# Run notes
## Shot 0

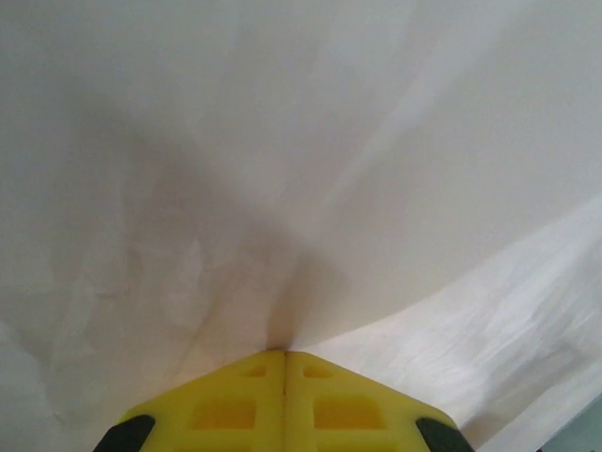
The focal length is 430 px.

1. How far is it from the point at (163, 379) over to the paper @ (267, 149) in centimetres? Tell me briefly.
Straight line: 5 centimeters.
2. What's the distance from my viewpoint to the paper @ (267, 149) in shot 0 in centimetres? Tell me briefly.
It's 6 centimeters away.
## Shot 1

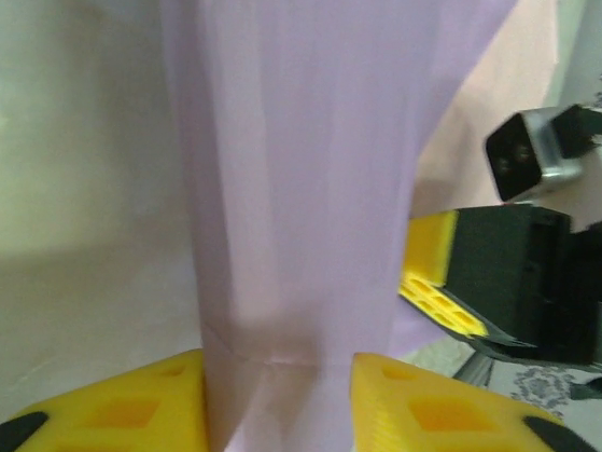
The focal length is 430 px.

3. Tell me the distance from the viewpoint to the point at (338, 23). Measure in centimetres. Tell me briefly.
Maybe 14 centimeters.
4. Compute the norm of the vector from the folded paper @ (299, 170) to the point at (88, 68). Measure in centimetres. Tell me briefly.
About 7 centimeters.
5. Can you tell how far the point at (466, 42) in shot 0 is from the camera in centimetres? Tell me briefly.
7 centimeters from the camera.
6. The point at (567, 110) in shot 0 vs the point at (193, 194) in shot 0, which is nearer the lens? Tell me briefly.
Closer: the point at (193, 194) in shot 0
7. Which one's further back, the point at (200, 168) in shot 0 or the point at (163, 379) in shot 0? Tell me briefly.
The point at (163, 379) in shot 0, I'd say.
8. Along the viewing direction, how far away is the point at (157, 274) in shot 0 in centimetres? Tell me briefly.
It's about 7 centimeters away.
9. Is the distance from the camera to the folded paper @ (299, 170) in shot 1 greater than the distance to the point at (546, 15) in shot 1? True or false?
false
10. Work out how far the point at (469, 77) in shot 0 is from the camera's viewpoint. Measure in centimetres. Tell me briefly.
Looks like 7 centimeters.
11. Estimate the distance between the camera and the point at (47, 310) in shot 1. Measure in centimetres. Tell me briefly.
It's about 9 centimeters away.
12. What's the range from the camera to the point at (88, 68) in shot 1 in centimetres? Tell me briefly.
Estimated at 8 centimeters.
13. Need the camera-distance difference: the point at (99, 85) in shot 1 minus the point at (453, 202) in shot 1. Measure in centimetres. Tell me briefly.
That's about -20 centimeters.
